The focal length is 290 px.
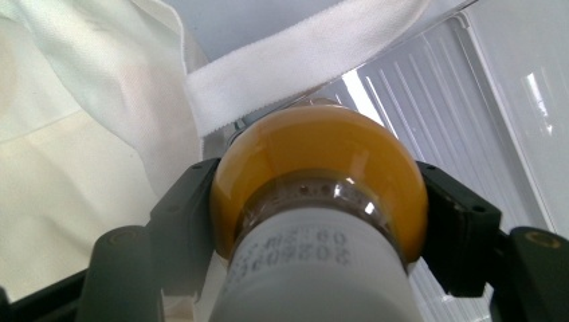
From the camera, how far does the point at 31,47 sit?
0.198 meters

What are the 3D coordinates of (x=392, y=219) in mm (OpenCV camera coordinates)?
(28, 15, 74)

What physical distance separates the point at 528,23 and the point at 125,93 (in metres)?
0.237

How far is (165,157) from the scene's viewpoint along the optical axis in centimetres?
13.7

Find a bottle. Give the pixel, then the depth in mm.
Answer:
[322, 167], 73 mm

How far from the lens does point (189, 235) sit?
7.4 cm

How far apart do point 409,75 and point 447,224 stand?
0.141 meters

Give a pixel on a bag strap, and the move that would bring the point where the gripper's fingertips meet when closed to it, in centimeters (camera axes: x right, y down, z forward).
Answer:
(302, 61), offset (-0.2, -4.3, -0.5)

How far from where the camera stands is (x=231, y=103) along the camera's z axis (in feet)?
0.362

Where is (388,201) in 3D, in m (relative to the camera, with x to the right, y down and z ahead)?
(0.027, 0.011, 0.075)

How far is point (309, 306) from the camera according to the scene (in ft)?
0.153

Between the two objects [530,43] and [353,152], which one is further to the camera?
[530,43]

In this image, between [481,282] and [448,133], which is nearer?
[481,282]

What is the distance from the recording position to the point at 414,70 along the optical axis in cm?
19.0

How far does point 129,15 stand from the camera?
0.500ft

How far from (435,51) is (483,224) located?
0.153 metres

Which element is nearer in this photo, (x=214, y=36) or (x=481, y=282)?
(x=481, y=282)

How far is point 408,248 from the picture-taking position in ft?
0.253

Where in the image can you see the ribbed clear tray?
(470, 101)

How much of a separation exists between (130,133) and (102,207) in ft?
0.402
